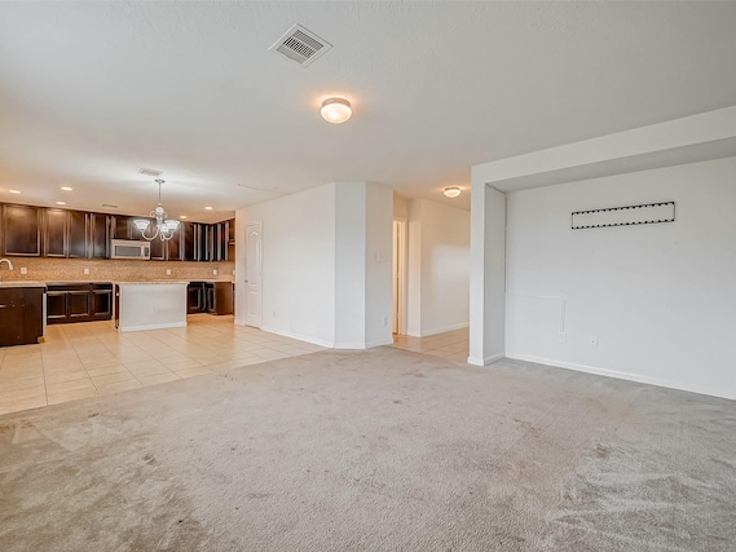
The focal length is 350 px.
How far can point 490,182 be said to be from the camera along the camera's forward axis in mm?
4464

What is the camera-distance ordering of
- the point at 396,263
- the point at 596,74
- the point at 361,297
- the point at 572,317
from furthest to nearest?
the point at 396,263, the point at 361,297, the point at 572,317, the point at 596,74

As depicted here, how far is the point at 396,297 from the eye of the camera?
22.8ft

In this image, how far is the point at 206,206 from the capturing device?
7.31 metres

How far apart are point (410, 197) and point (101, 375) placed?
5.23 metres

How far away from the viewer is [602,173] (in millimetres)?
4102

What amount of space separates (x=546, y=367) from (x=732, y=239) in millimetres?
2155

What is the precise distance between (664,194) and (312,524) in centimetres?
452

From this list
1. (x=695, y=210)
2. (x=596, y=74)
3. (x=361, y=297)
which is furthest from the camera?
(x=361, y=297)

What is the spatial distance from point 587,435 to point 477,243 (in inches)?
96.6

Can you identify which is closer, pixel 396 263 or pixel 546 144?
pixel 546 144

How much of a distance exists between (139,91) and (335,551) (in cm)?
323

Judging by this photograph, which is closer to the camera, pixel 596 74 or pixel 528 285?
pixel 596 74

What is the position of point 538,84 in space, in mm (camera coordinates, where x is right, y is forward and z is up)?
(1235, 2645, 1392)

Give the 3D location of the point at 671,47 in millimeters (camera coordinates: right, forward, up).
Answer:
(1820, 2223, 1375)

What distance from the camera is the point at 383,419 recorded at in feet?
9.22

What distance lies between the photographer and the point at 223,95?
2725 mm

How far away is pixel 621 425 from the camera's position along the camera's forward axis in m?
2.83

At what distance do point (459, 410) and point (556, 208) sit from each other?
2.98 metres

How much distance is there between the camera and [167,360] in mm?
4470

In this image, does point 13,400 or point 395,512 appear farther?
point 13,400

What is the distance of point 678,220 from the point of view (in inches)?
149

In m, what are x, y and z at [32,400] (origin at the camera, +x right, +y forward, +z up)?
(-2.97, 3.01, -1.10)
